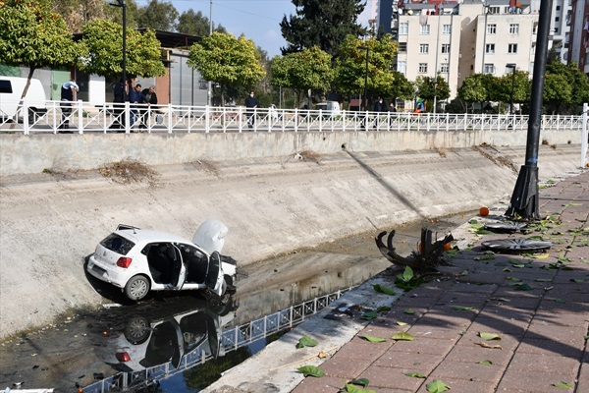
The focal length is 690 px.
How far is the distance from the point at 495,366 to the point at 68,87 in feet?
60.5

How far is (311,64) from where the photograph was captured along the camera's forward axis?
50906 millimetres

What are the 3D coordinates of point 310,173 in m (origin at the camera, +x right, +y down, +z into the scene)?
(0.62, -0.89, 26.55)

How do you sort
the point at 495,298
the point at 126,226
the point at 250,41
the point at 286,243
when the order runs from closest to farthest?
1. the point at 495,298
2. the point at 126,226
3. the point at 286,243
4. the point at 250,41

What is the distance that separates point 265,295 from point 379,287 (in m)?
6.27

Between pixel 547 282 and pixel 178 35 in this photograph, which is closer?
pixel 547 282

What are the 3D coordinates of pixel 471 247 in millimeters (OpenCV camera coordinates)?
(3337, 952, 13000)

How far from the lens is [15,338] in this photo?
12109 mm

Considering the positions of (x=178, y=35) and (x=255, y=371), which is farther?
(x=178, y=35)

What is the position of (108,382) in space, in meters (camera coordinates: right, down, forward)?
(-2.76, 2.76, 10.26)

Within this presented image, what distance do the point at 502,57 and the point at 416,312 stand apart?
75.6 meters

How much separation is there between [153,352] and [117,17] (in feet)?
189

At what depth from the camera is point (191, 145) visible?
2291cm

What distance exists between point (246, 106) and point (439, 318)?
74.5ft

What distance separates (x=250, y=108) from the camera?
27781mm

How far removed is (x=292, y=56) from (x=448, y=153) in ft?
63.6

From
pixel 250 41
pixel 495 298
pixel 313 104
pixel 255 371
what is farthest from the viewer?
pixel 313 104

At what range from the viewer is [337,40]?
69.1m

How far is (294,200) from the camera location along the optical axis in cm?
2338

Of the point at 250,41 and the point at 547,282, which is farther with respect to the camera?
the point at 250,41

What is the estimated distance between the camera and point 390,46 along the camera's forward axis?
5247 cm

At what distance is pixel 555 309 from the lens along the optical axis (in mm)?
8875

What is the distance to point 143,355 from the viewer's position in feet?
37.8
